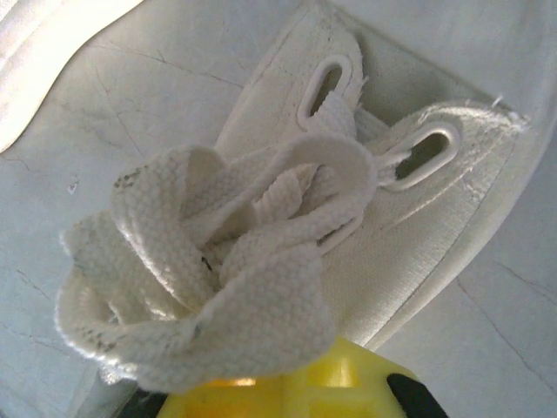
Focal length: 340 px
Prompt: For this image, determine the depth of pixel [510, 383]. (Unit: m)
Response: 0.132 m

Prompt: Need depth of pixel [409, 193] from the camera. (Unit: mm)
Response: 96 mm

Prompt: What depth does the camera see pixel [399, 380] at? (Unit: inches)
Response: 2.4 in

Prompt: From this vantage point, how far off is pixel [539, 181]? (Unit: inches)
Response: 5.0 in

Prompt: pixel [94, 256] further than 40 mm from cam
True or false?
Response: True

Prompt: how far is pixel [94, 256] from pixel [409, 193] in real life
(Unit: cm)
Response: 8.0 cm

